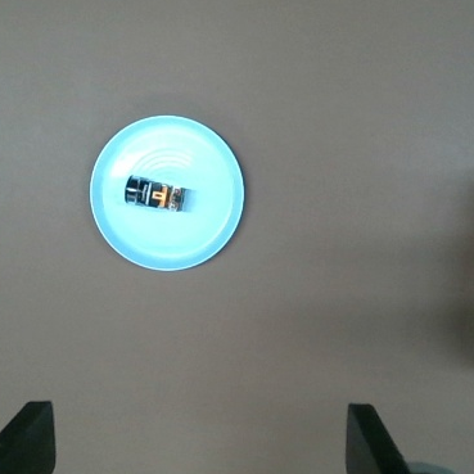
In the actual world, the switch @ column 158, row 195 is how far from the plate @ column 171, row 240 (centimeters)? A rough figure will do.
approximately 6 centimeters

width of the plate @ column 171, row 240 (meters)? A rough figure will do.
approximately 0.19 meters

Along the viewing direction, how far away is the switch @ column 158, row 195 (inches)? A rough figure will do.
approximately 23 inches

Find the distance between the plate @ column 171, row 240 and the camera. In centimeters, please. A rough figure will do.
approximately 62 centimeters

